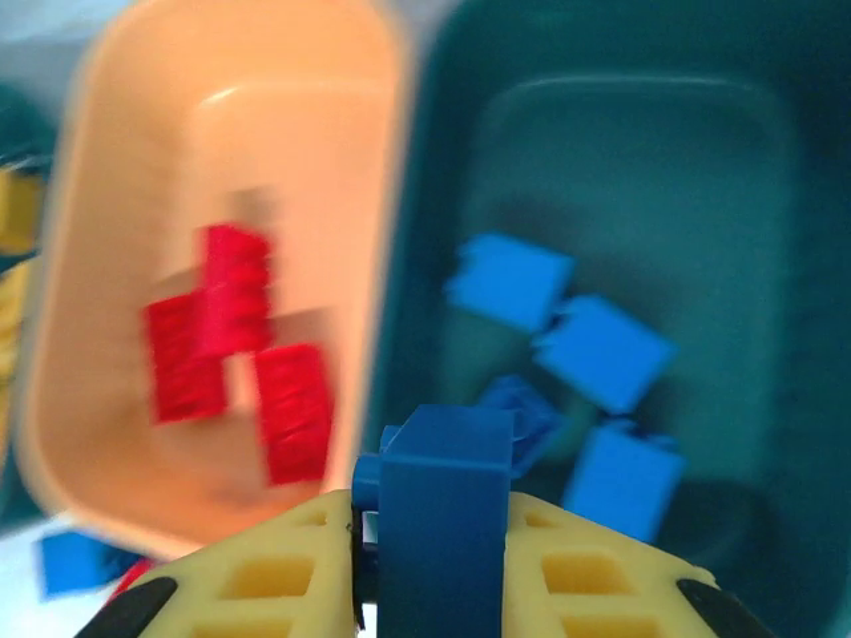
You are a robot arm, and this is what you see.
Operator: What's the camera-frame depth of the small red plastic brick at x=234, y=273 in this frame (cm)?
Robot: 25.2 cm
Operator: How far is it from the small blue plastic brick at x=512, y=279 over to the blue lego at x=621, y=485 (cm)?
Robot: 9.0 cm
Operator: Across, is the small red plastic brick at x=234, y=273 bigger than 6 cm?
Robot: No
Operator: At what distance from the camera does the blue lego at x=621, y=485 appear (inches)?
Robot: 7.8 in
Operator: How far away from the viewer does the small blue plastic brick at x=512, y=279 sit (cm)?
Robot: 21.4 cm
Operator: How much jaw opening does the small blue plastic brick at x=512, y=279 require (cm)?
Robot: 4.1 cm
